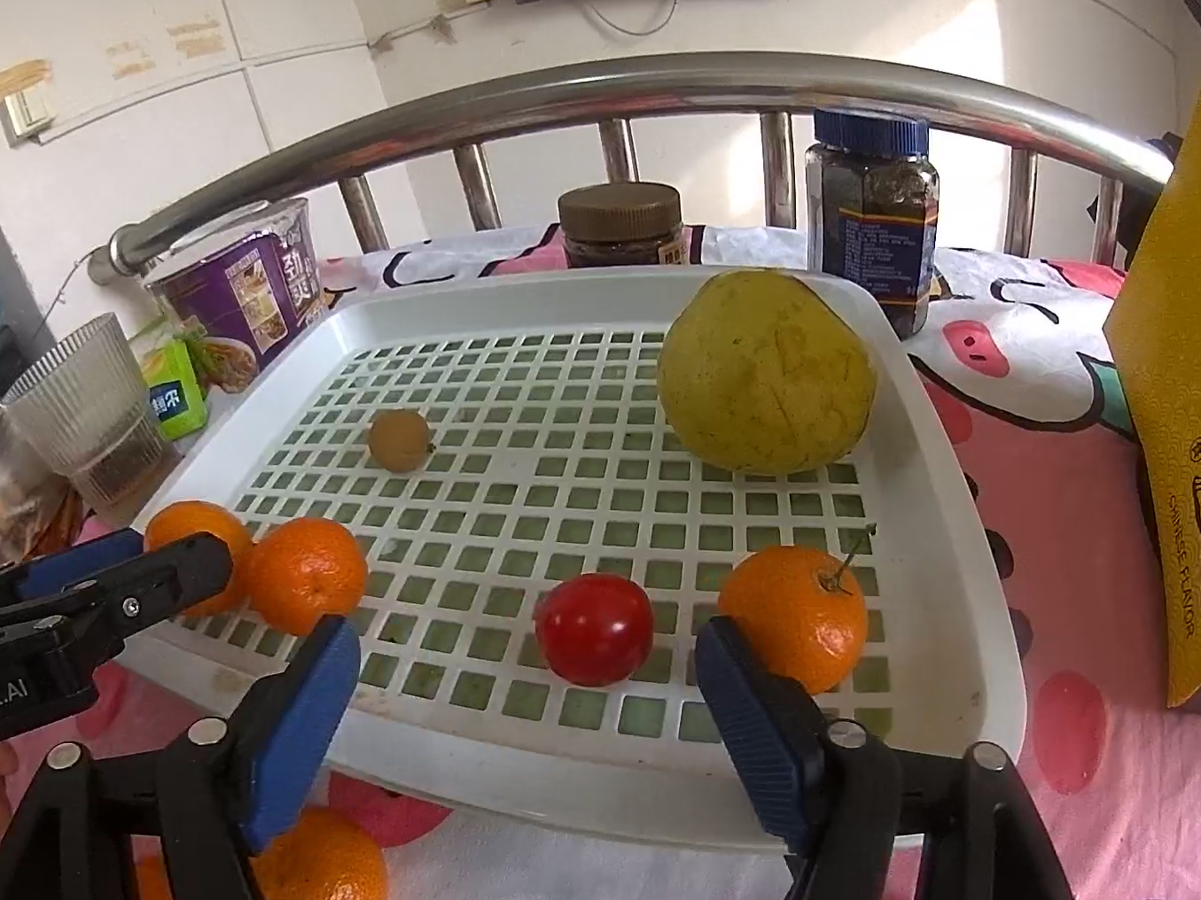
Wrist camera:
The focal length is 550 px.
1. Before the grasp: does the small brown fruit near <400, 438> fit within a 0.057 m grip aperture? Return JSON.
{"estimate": true}
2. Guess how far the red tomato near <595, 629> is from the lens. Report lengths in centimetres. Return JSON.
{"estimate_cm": 12.4}
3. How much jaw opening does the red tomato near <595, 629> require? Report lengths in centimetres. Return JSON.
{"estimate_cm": 2.9}
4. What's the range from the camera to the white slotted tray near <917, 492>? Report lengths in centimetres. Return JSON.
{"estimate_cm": 13.5}
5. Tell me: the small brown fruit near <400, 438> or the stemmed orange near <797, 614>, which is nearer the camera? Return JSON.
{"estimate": "stemmed orange"}
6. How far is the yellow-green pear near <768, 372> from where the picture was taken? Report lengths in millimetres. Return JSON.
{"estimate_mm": 138}
